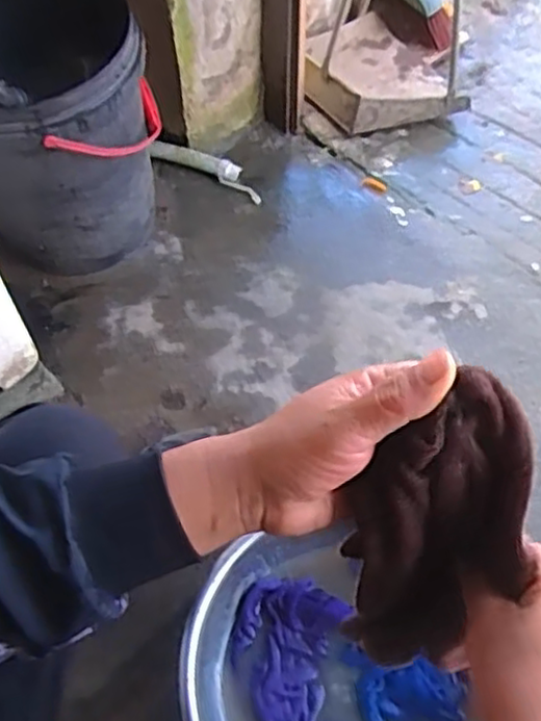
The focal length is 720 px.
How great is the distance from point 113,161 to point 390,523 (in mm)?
809

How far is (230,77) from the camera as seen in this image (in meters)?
1.319

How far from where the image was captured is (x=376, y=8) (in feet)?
5.264

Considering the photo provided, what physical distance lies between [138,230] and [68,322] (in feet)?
0.648

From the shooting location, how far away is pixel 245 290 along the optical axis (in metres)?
1.234

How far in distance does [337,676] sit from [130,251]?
0.773 m

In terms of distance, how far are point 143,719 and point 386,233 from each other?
0.892 m

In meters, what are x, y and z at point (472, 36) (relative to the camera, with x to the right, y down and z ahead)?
(0.471, -0.757, 1.729)

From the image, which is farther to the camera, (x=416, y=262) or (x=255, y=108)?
(x=255, y=108)

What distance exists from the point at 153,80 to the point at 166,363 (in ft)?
1.706

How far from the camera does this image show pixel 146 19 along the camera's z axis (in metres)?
1.187

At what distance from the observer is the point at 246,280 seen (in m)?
1.241

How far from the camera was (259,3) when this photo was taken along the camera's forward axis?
1.245m

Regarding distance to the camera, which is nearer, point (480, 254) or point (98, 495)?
point (98, 495)

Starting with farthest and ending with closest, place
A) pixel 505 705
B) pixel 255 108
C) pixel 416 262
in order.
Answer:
pixel 255 108 → pixel 416 262 → pixel 505 705

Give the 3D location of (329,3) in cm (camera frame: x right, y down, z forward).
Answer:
(12.2, -76.0, 155.5)

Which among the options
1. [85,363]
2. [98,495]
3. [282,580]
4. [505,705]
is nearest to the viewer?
[505,705]

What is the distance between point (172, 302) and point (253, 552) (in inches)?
18.95

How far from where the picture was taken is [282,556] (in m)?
0.938

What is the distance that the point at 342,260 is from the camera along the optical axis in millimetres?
1276

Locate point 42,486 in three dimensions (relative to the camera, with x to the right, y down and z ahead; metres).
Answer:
(-0.126, 0.070, 0.387)

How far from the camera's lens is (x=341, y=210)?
135.3 cm

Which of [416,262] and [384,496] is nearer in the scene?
[384,496]
